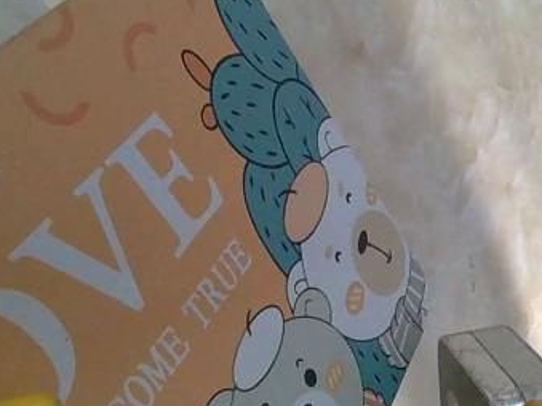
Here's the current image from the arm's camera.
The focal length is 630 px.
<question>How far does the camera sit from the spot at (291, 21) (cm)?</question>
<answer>That's 27.0 cm.</answer>
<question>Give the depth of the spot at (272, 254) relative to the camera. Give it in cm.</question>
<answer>It's 14.4 cm away.</answer>
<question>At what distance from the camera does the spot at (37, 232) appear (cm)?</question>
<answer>I'd estimate 10.6 cm.</answer>
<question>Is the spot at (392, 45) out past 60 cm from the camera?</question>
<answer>No.</answer>
